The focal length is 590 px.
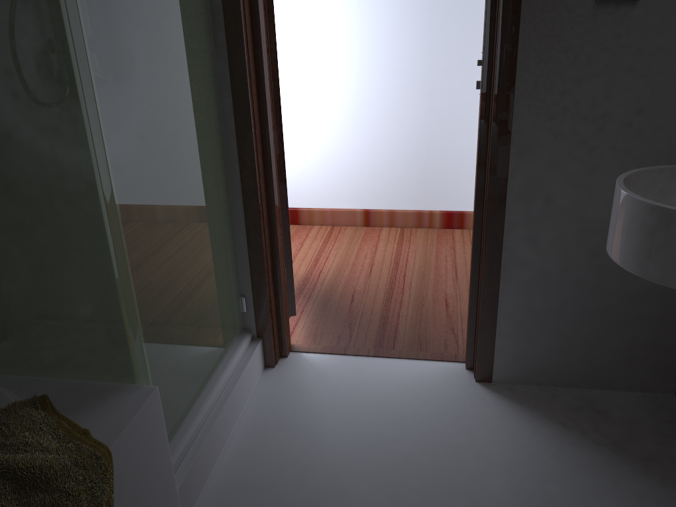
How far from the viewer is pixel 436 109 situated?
10.8 feet

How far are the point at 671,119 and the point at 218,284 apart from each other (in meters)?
1.44

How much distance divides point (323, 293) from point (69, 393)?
1542 mm

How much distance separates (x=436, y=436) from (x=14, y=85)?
4.89ft

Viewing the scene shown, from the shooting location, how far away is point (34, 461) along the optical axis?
108 cm

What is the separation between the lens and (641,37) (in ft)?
5.25

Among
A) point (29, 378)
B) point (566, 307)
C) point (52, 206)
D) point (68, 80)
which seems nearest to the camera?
point (68, 80)

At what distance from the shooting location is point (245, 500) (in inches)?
64.5

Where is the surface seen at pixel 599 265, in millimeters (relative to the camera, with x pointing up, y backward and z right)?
(-37, -1867, 833)

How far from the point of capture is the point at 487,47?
1745 millimetres

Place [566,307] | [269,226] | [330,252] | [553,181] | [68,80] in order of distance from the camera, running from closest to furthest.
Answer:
[68,80] < [553,181] < [566,307] < [269,226] < [330,252]

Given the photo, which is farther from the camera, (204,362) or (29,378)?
(204,362)

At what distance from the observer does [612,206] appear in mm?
1361

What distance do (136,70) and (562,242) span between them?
4.40ft

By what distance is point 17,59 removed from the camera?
44.9 inches

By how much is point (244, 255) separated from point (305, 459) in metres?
0.72

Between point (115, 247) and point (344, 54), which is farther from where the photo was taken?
point (344, 54)

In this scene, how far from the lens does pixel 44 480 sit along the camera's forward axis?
1060 mm

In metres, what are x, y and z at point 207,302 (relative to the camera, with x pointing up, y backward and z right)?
(-0.15, -1.82, -0.41)

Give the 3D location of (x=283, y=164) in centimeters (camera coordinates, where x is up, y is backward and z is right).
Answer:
(32, -210, -20)

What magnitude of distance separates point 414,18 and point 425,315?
164cm

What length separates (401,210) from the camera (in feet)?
11.7
